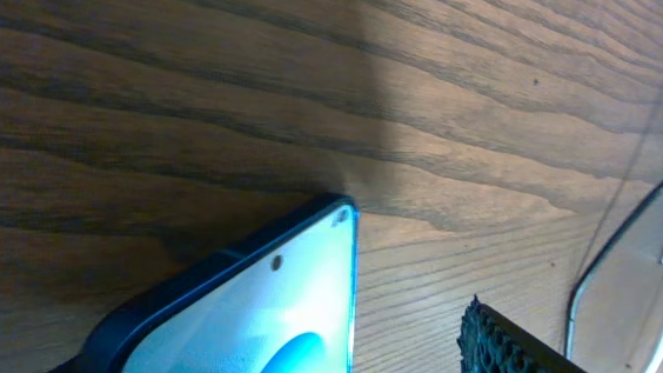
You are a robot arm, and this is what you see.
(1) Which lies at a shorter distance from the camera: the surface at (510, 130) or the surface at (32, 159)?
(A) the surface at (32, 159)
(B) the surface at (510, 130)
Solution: (A)
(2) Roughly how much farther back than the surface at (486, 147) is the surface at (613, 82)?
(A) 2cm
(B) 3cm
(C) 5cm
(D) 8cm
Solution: (C)
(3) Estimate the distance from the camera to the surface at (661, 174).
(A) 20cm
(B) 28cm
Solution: (B)
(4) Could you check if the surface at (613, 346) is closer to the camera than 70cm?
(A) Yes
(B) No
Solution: (A)
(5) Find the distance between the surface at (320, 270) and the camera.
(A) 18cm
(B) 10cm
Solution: (B)
